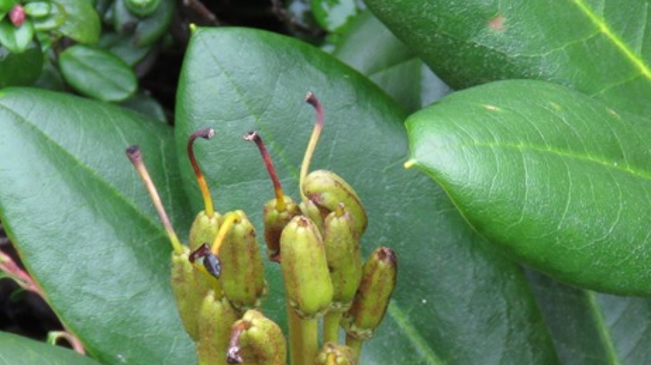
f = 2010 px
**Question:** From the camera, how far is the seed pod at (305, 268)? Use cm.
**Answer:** approx. 31.2 centimeters

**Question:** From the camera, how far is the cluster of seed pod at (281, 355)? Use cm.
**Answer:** approx. 31.7 centimeters

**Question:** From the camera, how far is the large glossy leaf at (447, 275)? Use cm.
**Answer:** approx. 37.7 centimeters

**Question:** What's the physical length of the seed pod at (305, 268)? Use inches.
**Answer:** approx. 0.6 inches

